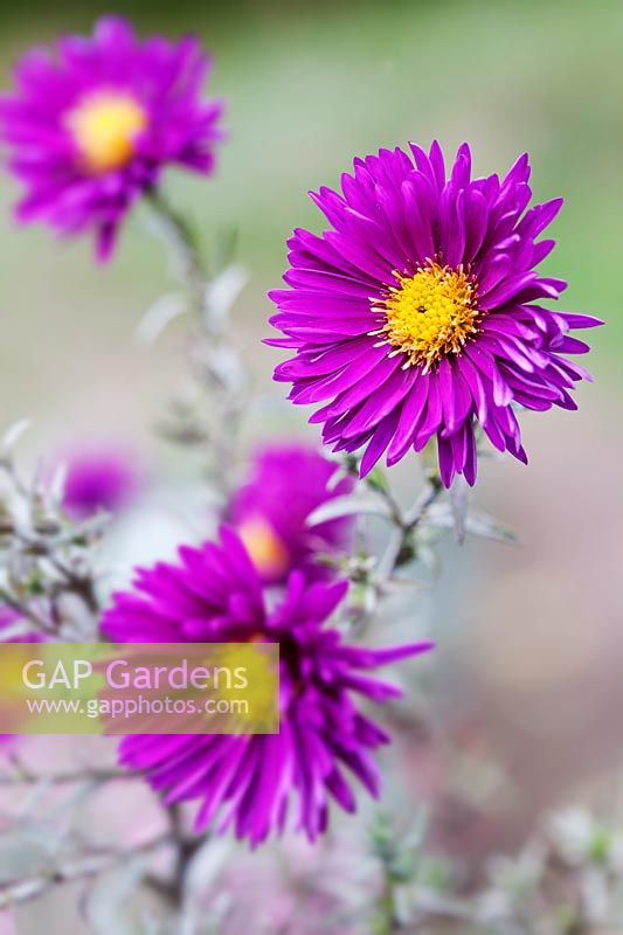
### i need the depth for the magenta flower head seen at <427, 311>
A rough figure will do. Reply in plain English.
The camera sees the magenta flower head seen at <427, 311> at a depth of 171 millimeters.

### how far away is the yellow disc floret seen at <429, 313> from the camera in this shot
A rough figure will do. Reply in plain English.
The z-distance from the camera to the yellow disc floret seen at <429, 313> is 172 millimeters.

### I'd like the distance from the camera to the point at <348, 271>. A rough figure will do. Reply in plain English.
The point at <348, 271> has a depth from the camera of 172 millimeters.

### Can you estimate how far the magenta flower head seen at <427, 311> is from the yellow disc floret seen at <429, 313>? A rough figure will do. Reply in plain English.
The straight-line distance between the yellow disc floret seen at <429, 313> and the magenta flower head seen at <427, 311> is 1 millimeter.

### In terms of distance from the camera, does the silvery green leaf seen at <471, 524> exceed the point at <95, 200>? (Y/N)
N

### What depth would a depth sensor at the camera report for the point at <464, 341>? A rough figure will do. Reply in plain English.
The distance between the lens and the point at <464, 341> is 174 millimeters.

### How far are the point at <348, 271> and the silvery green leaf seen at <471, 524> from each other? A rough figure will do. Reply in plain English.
The silvery green leaf seen at <471, 524> lies at a distance from the point at <348, 271> of about 41 millimeters.

